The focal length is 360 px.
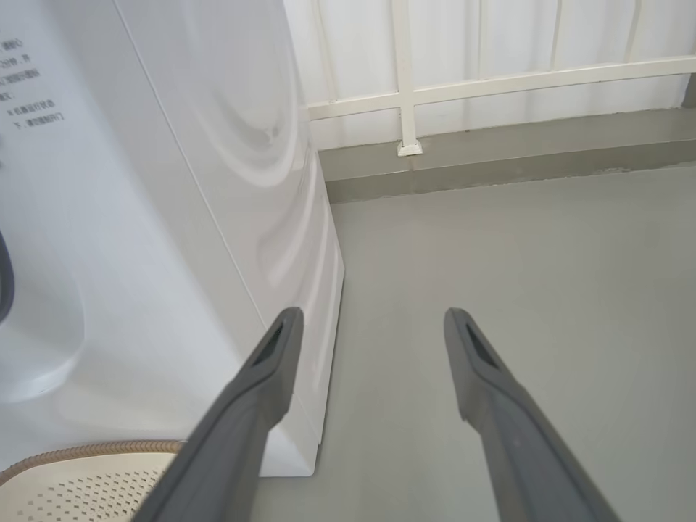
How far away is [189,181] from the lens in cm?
24.4

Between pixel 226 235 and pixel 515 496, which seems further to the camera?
pixel 226 235

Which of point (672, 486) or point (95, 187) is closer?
point (95, 187)

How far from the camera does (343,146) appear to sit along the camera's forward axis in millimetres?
1099

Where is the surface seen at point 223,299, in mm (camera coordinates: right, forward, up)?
(-95, 275, -29)

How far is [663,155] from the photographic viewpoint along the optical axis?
83.9 centimetres

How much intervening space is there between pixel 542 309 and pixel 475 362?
598 millimetres

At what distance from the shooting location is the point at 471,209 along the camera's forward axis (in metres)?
0.869

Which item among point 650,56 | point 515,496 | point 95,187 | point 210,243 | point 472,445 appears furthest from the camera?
point 650,56

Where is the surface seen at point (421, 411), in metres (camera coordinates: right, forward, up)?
(0.104, 0.497, -0.213)

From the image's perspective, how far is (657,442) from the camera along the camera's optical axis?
0.401m

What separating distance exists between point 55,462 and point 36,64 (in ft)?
1.473

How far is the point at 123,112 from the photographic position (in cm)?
19.0

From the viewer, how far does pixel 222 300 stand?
27.3 cm

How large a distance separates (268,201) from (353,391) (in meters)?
0.325

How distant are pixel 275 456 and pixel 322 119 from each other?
2.994 ft

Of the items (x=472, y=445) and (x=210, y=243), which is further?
(x=472, y=445)

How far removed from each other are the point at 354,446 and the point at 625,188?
0.844 metres

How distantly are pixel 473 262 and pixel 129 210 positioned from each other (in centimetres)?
63.7

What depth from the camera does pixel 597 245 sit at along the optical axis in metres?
0.683

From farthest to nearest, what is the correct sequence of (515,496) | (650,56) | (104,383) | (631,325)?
(650,56)
(631,325)
(104,383)
(515,496)

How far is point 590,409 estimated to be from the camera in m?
0.450

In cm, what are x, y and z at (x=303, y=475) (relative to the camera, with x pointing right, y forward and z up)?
(-5.4, 43.6, -26.4)
